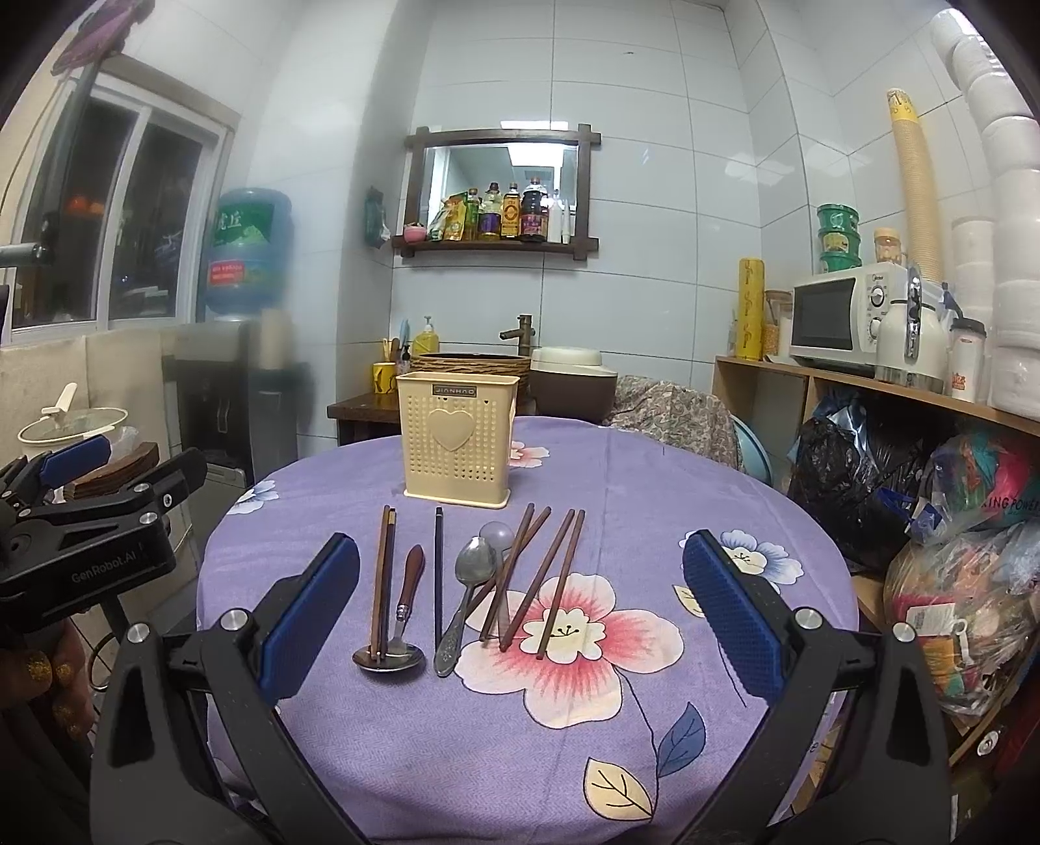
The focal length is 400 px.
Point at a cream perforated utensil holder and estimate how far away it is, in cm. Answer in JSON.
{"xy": [456, 418], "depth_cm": 45.6}
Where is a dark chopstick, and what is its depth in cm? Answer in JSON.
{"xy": [565, 570], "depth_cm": 34.7}
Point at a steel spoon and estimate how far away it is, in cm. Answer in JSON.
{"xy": [474, 564], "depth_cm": 32.8}
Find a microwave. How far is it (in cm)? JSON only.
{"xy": [839, 309], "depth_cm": 74.3}
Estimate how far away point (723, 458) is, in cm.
100.6
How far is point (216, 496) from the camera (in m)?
0.929
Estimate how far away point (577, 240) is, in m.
1.320
